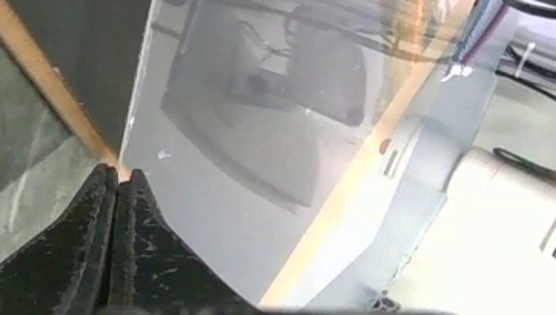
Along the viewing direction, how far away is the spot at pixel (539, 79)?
80.1 cm.
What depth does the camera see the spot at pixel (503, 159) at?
88.9 cm.
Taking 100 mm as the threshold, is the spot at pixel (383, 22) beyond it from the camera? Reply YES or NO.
YES.
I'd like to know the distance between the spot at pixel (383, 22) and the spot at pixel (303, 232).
10.3 cm.
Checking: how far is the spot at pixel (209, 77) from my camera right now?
19.0 cm.
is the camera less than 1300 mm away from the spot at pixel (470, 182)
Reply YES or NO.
YES.
